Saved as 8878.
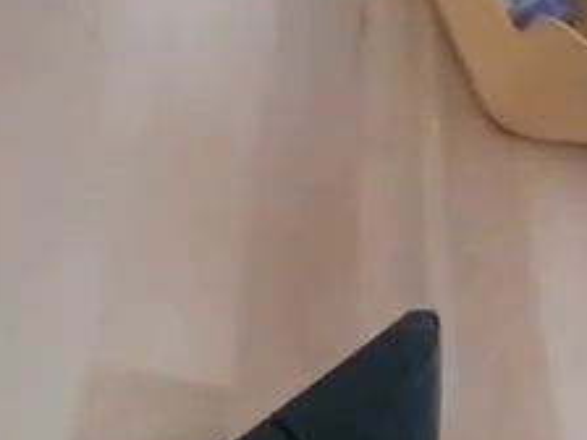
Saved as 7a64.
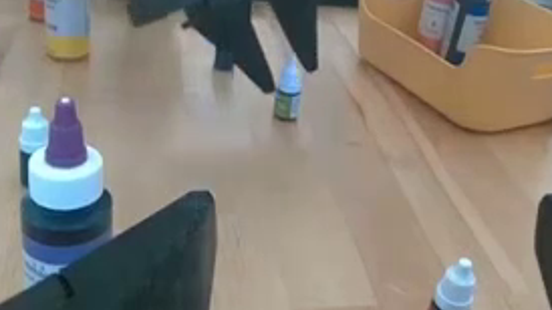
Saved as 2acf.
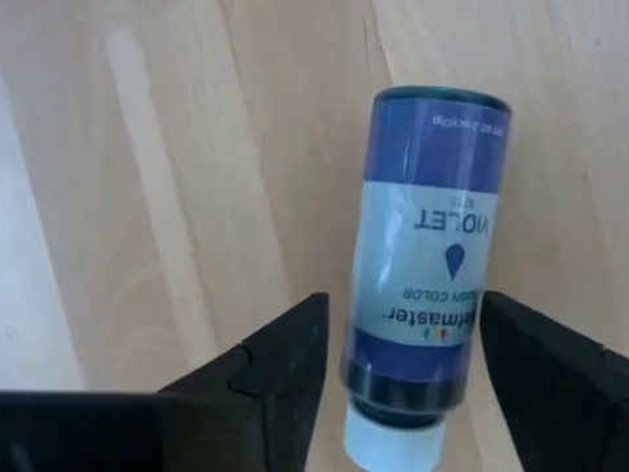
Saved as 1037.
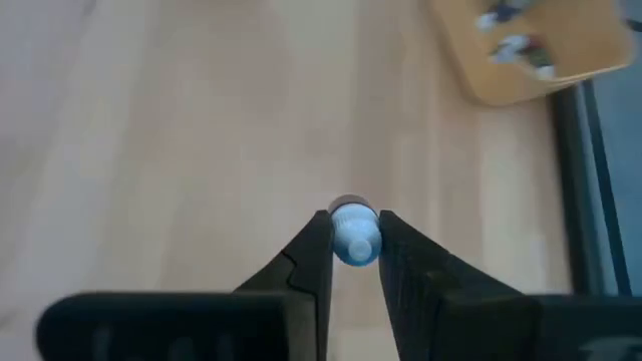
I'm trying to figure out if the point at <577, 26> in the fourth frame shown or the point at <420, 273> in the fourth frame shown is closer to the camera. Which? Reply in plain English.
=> The point at <420, 273> in the fourth frame shown, I think.
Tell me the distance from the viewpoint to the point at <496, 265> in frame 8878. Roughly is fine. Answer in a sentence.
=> It's about 38 centimetres away.
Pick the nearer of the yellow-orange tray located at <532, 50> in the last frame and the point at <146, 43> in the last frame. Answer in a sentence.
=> The point at <146, 43> in the last frame is closer.
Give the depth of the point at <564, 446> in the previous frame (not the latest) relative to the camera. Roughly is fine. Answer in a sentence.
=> The camera is 6 centimetres from the point at <564, 446> in the previous frame (not the latest).
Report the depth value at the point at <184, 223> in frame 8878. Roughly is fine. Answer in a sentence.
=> The camera is 33 centimetres from the point at <184, 223> in frame 8878.
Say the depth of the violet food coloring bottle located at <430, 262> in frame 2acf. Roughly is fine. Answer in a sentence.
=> The violet food coloring bottle located at <430, 262> in frame 2acf sits about 9 centimetres away.
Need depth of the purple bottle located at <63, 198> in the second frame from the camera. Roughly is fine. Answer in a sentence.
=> I'd say 24 centimetres.
